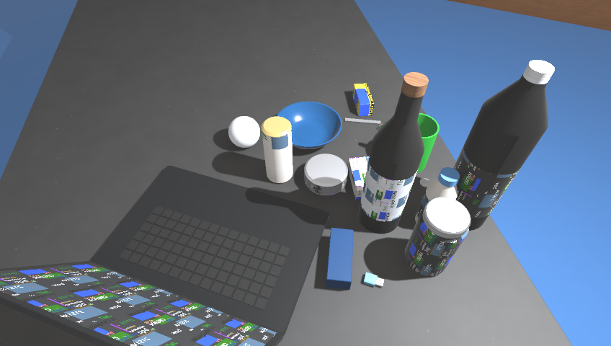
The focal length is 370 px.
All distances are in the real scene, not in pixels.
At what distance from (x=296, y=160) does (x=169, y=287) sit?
344 mm

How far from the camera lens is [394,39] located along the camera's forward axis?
2.523 metres

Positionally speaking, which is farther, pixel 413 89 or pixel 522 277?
pixel 522 277

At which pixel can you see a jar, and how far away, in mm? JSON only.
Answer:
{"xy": [437, 236], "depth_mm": 526}

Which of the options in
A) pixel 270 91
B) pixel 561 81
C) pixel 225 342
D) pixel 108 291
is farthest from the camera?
pixel 561 81

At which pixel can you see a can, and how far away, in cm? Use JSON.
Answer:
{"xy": [326, 174], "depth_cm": 70.8}

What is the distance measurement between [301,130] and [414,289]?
1.347 ft

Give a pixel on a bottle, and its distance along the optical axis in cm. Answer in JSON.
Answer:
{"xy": [502, 141], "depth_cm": 50.8}

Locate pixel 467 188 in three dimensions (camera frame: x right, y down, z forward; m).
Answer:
(0.261, 0.025, 0.597)

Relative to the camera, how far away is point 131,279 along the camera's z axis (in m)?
0.578

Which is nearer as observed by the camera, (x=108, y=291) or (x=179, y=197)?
(x=108, y=291)

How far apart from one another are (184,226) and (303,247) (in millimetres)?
214

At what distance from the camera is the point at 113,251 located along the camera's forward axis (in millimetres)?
624

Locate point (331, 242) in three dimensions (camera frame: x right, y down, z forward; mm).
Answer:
(44, 116, 616)

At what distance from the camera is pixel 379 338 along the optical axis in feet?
1.793

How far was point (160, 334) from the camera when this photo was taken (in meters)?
0.411

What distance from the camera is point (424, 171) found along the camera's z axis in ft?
2.490

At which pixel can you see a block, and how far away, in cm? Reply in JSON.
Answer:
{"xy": [340, 259], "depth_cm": 59.7}

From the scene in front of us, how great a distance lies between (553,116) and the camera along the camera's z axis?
2.010 metres

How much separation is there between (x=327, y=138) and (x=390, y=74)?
1.015ft

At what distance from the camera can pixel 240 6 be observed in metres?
1.226
